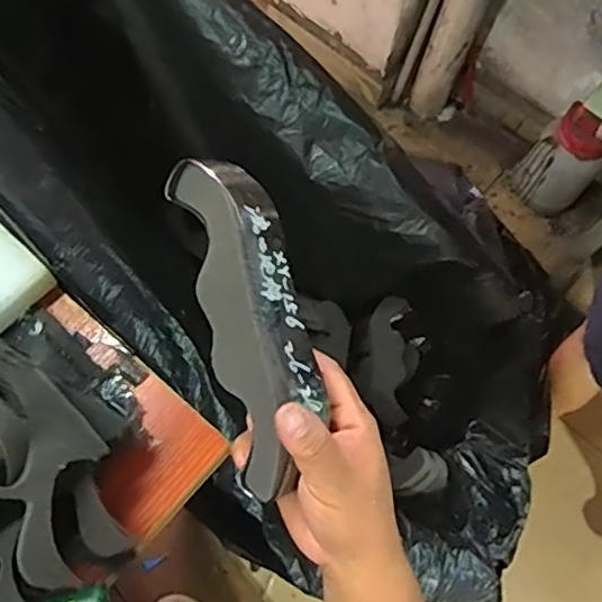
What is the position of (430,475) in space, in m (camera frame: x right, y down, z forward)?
(0.164, 0.222, 0.809)

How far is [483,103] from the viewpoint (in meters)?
1.918

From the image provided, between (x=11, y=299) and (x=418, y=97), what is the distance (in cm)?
158.7

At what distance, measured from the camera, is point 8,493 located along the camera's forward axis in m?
0.401

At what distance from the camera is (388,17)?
166.3 cm

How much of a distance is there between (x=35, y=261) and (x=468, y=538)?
587 mm

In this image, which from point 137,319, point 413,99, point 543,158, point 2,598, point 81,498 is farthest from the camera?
point 413,99

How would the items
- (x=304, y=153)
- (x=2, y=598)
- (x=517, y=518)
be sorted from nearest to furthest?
(x=2, y=598)
(x=304, y=153)
(x=517, y=518)

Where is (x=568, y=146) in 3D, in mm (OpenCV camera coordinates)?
(665, -384, 1616)

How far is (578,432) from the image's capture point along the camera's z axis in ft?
5.097

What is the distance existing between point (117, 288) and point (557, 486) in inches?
52.40

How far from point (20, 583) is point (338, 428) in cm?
23.1

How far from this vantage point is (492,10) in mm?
1667

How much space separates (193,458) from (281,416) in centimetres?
20.4

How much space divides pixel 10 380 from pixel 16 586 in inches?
5.22

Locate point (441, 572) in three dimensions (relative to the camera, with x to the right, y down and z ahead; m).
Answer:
(0.156, 0.302, 0.708)

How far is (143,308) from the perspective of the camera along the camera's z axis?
1.807ft

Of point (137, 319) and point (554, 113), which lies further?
point (554, 113)

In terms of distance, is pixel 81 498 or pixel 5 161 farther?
pixel 5 161

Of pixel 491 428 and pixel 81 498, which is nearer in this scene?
pixel 81 498

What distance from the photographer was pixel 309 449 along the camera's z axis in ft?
1.075

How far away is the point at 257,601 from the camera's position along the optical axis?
4.034 feet

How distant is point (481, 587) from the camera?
0.734 metres
